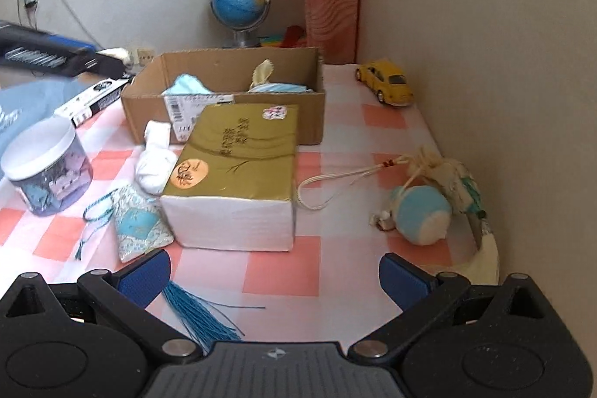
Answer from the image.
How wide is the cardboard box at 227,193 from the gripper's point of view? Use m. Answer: 0.091 m
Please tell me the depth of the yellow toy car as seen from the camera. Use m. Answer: 0.413 m
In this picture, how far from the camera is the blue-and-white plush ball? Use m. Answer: 0.221 m
